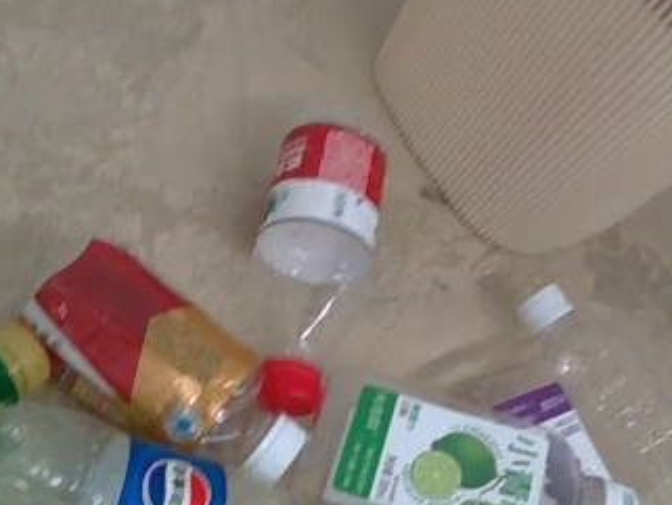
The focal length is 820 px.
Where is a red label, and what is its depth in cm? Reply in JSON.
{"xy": [145, 355], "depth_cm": 33.6}
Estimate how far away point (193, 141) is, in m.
0.48
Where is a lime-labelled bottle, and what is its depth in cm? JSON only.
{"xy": [459, 480], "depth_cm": 37.3}
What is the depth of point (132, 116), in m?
0.47
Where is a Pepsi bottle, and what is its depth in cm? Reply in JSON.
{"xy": [178, 499], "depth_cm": 30.7}
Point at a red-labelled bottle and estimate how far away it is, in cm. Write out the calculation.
Pixel: (325, 195)
Edges: (263, 222), (374, 244)
Apparent size = sqrt((374 - 263)^2 + (244 - 222)^2) = 113 px
Physical size: about 5.8 cm
Distance from the camera = focal length * physical size / apparent size = 820 * 5.8 / 113 = 42.1 cm
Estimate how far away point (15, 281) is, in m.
0.38
